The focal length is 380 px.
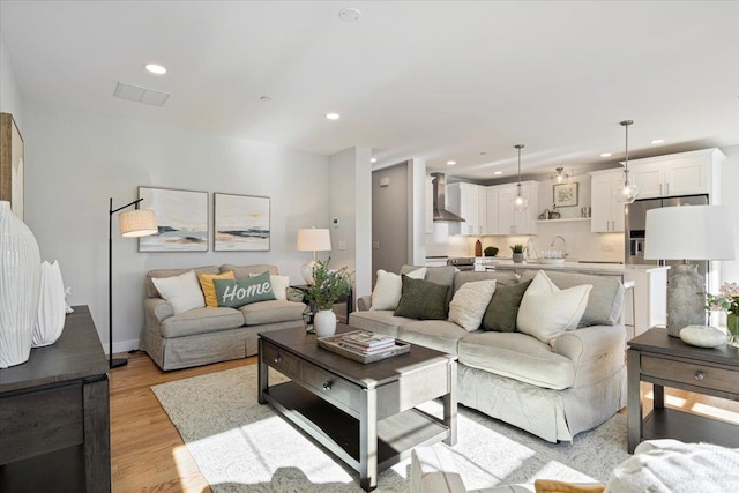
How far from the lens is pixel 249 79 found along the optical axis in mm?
3178

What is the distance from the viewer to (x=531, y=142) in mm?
5160

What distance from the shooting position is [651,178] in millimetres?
5555

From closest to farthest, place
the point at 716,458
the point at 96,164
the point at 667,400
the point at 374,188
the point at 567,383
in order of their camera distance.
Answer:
the point at 716,458 < the point at 567,383 < the point at 667,400 < the point at 96,164 < the point at 374,188

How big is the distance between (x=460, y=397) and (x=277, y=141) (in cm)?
394

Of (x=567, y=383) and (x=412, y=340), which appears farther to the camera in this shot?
(x=412, y=340)

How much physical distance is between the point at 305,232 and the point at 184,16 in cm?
294

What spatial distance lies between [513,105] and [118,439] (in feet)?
13.7

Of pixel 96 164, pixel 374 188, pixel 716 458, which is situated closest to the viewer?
pixel 716 458

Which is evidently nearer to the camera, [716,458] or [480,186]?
[716,458]

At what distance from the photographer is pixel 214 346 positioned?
3.74m

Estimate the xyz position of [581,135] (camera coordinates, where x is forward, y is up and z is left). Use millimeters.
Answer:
(4832, 1414, -2702)

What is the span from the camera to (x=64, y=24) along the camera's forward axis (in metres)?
2.39

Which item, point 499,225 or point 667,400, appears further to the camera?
point 499,225

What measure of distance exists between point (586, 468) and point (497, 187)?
21.3ft

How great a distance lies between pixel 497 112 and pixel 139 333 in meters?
4.62

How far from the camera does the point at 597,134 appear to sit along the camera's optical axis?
15.7 feet

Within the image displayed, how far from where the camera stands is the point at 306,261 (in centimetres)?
559

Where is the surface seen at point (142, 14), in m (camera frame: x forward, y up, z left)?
(2.29, 1.40, 1.37)

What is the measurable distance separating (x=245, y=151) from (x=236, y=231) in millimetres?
1078

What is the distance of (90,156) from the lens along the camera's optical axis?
404 cm

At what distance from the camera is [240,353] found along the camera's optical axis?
3.90 meters

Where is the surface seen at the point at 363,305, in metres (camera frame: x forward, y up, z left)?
(3.91, -0.61, 0.07)
